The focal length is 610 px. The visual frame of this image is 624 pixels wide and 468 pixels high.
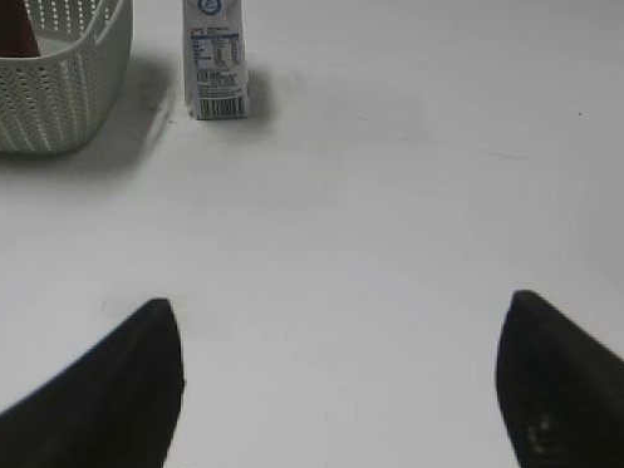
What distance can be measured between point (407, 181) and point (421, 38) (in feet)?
0.564

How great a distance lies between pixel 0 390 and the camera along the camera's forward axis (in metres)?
0.325

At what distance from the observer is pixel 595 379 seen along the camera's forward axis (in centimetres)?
8.6

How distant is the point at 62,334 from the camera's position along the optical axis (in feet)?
1.131

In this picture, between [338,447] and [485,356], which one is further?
[485,356]

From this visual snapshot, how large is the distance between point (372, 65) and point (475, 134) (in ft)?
0.351

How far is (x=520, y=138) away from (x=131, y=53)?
310 millimetres

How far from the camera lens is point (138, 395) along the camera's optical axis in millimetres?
98

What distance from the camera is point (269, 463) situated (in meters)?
0.306

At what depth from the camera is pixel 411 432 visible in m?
0.317

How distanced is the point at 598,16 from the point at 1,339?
549 mm

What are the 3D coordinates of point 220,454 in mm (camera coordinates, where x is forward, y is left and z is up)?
(308, 44, -107)

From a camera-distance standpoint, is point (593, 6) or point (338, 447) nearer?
point (338, 447)

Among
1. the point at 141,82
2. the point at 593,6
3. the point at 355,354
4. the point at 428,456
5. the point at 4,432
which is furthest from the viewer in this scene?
the point at 593,6

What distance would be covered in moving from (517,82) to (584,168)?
101 millimetres

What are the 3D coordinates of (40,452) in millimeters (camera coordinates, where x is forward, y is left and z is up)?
(73, 30, -25)

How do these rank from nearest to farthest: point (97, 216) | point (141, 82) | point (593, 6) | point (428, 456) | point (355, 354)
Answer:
point (428, 456)
point (355, 354)
point (97, 216)
point (141, 82)
point (593, 6)

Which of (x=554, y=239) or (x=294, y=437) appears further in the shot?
(x=554, y=239)

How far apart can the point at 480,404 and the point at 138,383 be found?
266 millimetres

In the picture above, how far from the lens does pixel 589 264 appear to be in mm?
387

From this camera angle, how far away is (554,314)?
108 millimetres

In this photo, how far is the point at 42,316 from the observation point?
0.351m

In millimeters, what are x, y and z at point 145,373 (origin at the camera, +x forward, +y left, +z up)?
(101, 26, -22)
